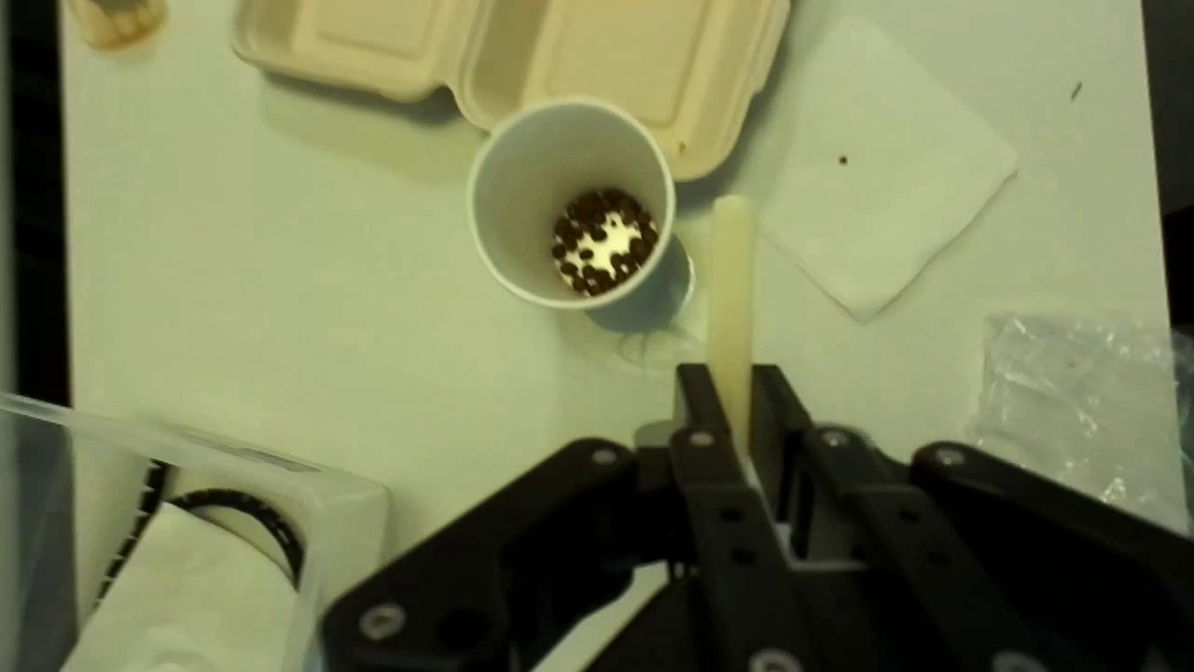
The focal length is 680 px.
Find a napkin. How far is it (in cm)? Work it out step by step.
Pixel: (887, 205)
Edge pixels: (785, 253), (938, 80)
Size in pixels = √((938 − 785)² + (253 − 80)²) = 231 px
Physical size ≈ 12.3 cm
Distance from the camera = focal length × physical size / size in pixels = 680 × 12.3 / 231 = 36.2 cm
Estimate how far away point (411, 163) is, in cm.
42.0
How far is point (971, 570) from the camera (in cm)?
8.6
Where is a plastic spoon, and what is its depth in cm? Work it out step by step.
Pixel: (732, 281)
Edge pixels: (706, 328), (753, 329)
Size in pixels = √((753 − 706)² + (329 − 328)²) = 47 px
Physical size ≈ 1.1 cm
Distance from the camera = focal length × physical size / size in pixels = 680 × 1.1 / 47 = 15.9 cm
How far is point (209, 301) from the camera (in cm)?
44.1
